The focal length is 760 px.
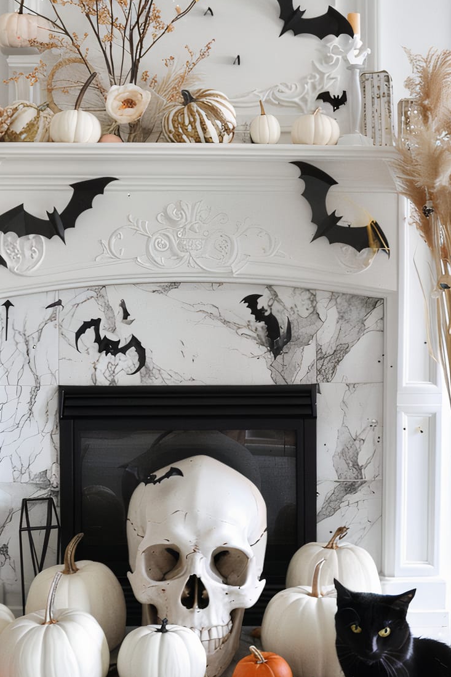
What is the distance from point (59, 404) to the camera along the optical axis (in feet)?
8.75

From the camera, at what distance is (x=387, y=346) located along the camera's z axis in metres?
2.72

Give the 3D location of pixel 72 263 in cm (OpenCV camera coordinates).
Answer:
(-53, -26, 262)

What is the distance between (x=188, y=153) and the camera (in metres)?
2.51

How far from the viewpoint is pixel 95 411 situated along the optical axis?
267cm

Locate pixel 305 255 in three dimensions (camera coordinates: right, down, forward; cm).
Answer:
(28, -29, 266)

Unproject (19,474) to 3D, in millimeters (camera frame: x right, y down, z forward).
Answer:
(-726, 479, 2689)

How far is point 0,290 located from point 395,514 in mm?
1588

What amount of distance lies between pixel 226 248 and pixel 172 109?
50 centimetres

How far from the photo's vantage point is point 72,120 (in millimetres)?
2491

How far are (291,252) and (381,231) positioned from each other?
0.32 meters

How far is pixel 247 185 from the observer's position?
2620 millimetres

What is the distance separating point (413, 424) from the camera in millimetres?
2743

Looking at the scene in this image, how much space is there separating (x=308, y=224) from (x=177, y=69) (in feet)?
2.43

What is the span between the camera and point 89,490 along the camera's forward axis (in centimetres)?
273

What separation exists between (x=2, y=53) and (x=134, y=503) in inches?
63.9

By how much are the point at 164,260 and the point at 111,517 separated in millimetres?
937

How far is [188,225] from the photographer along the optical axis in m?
2.63
